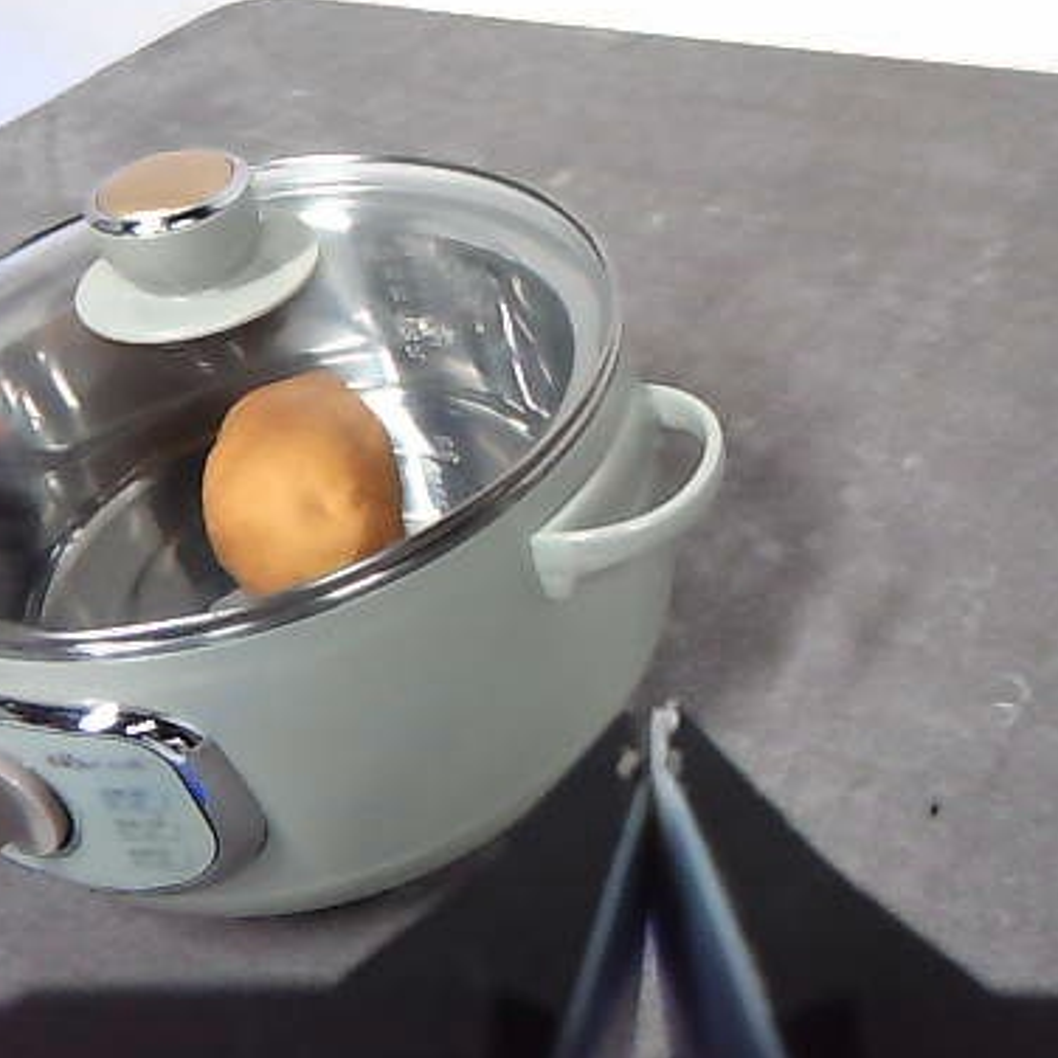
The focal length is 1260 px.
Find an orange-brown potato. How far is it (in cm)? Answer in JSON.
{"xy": [299, 476], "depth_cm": 39.4}
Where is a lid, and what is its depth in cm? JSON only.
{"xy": [212, 392], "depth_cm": 45.8}
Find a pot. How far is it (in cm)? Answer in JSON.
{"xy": [336, 704], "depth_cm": 32.5}
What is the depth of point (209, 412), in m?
0.459
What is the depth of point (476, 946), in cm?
8.3
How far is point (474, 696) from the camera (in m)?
0.348
